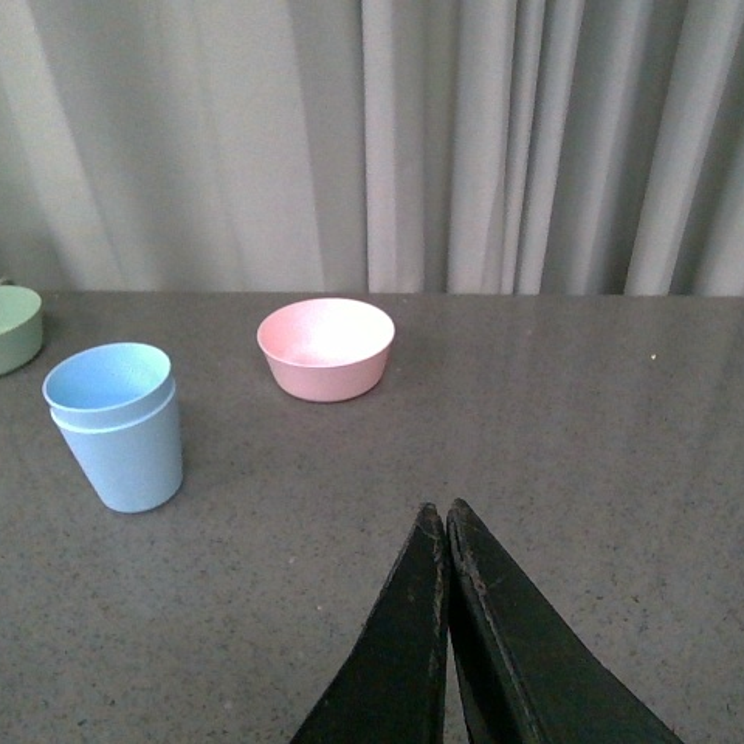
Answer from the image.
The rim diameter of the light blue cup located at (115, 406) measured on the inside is 0.069 m.
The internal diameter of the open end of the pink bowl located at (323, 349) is 0.116 m.
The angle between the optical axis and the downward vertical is 57 degrees.
